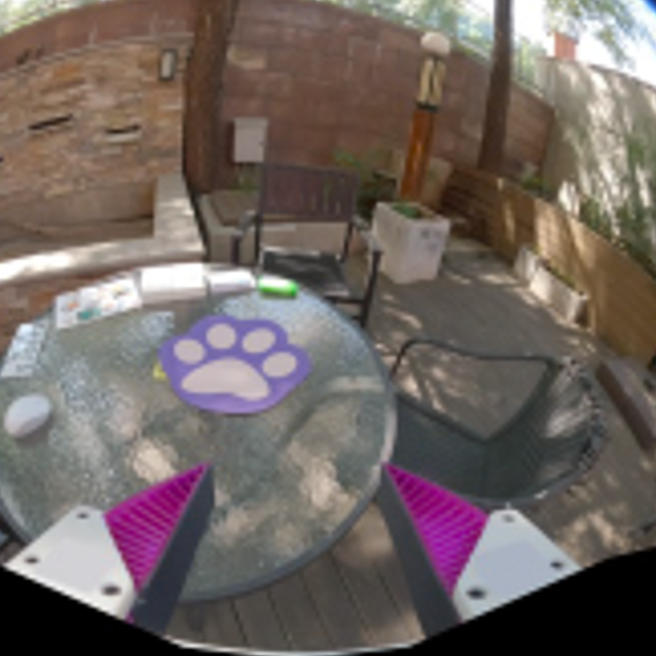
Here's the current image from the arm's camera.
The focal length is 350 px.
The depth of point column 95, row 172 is 2.49 m.
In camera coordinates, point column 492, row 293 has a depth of 2.85 m.
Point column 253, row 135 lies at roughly 3.04 m from the camera.
